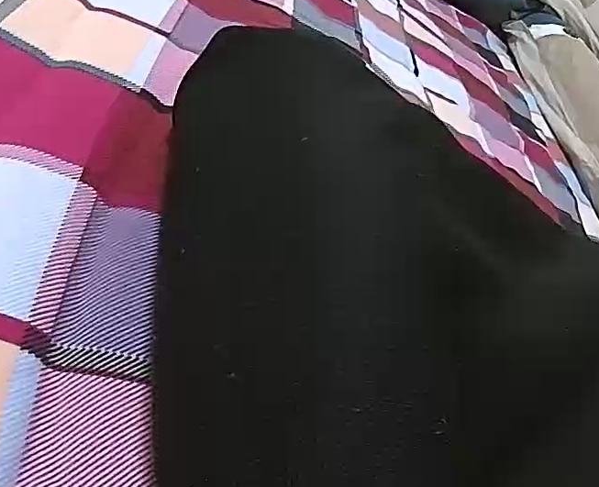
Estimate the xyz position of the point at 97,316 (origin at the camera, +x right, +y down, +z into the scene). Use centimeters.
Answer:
(-5.3, 1.7, 14.0)

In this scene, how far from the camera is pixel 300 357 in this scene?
0.336 feet

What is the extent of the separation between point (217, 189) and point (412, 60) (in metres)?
0.394

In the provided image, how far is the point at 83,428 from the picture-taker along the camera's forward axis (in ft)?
0.386

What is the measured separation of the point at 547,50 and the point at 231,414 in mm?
836

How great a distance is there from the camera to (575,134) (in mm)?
620

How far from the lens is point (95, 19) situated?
23.3cm

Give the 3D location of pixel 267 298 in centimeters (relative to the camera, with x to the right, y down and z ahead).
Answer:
(-0.7, 1.1, 11.4)

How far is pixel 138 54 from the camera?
0.762ft

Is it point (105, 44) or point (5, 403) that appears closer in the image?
point (5, 403)

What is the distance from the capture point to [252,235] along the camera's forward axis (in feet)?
0.421

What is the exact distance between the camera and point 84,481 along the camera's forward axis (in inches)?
4.31

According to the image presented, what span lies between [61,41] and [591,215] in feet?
1.685

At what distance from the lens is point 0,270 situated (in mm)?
132

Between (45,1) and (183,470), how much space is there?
0.221 m

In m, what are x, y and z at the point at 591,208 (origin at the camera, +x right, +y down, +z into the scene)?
(0.306, -0.051, 0.545)

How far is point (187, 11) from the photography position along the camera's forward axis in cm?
28.6

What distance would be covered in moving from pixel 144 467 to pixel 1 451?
0.035 meters

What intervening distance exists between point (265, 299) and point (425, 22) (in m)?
0.605
